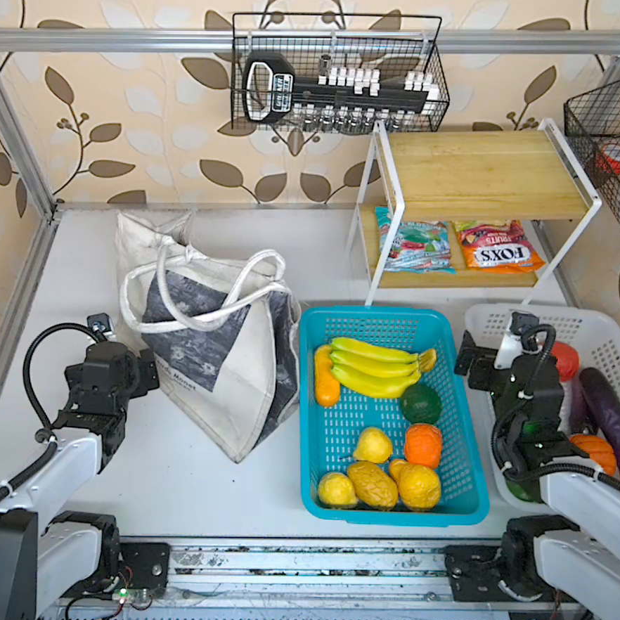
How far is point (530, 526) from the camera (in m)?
0.665
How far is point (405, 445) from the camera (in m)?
0.827
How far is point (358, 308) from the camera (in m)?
0.928
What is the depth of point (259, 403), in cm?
81.6
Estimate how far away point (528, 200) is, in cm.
77.9
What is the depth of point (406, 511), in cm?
79.0
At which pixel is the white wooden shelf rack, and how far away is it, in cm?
(431, 174), 81.8 cm
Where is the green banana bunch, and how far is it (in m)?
(363, 367), 0.916 m
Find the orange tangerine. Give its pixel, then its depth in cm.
(424, 443), 81.8 cm
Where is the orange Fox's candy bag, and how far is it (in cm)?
(490, 247), 91.0 cm
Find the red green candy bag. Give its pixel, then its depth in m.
(420, 247), 0.905 m
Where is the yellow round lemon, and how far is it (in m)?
(420, 485), 0.775 m
